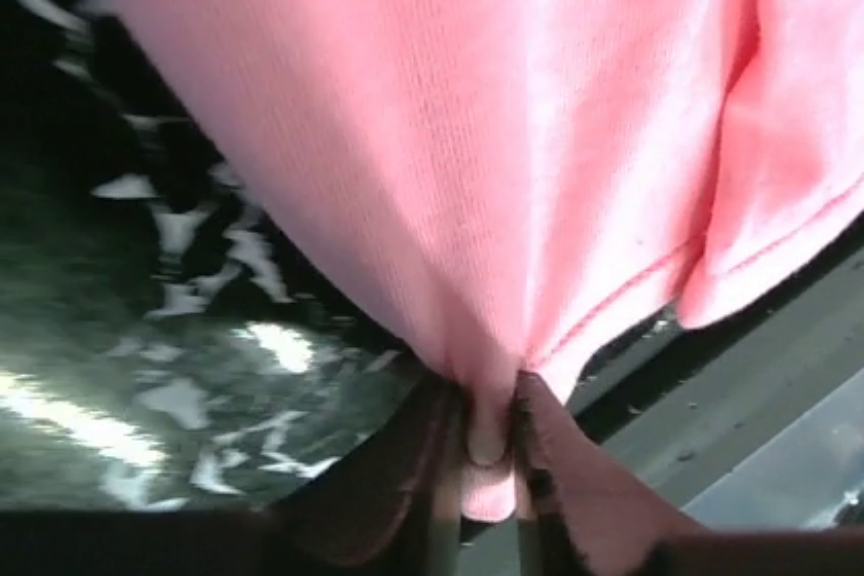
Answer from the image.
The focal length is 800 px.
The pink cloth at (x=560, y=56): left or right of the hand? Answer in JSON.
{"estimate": "right"}
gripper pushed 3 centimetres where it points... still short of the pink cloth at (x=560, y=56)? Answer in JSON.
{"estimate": false}
